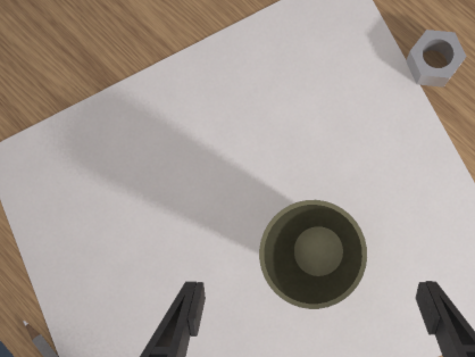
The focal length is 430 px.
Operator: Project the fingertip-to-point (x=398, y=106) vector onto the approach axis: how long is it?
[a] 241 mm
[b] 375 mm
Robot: [a] 241 mm
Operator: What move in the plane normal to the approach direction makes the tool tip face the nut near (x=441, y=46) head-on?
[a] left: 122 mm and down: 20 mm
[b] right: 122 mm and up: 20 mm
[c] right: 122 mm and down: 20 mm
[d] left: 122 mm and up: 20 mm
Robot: [b] right: 122 mm and up: 20 mm
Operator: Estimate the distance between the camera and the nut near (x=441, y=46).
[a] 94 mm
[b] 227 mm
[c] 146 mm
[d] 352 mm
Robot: [d] 352 mm
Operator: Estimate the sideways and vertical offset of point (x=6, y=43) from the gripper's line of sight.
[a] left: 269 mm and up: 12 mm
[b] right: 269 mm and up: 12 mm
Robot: [a] left: 269 mm and up: 12 mm
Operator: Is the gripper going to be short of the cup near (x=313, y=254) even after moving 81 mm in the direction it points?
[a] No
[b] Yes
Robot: [b] Yes
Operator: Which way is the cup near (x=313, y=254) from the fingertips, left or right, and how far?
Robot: Right: 13 mm.
